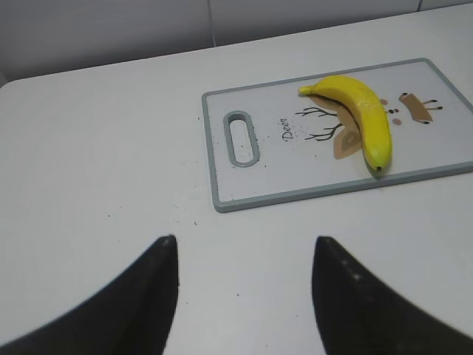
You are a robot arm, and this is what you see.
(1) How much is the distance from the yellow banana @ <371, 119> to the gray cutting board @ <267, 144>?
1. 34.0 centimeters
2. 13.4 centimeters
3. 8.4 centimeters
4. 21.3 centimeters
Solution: 2
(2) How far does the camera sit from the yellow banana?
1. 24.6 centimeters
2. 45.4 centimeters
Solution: 2
